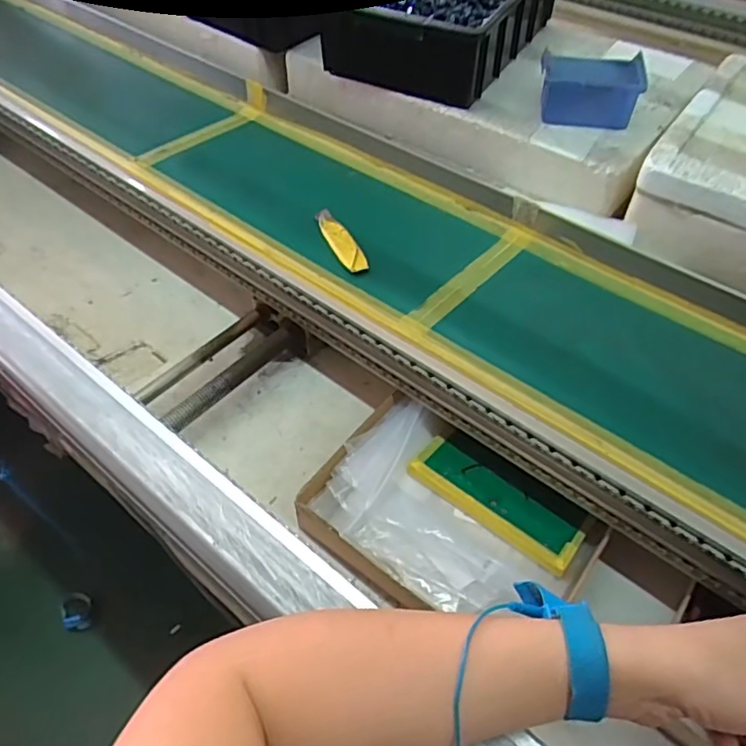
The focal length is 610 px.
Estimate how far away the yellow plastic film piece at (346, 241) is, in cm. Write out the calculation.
Edge pixels: (319, 211), (362, 272)
True span ≈ 7.2 cm
Span in pixels = √((362 − 319)² + (272 − 211)²) = 75 px
Depth = focal length × true span / span in pixels = 610 × 7.2 / 75 = 58.6 cm
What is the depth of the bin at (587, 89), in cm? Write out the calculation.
Edge pixels: (542, 87), (647, 87)
True span ≈ 11.3 cm
Span in pixels = 647 − 542 = 105 px
Depth = focal length × true span / span in pixels = 610 × 11.3 / 105 = 65.6 cm
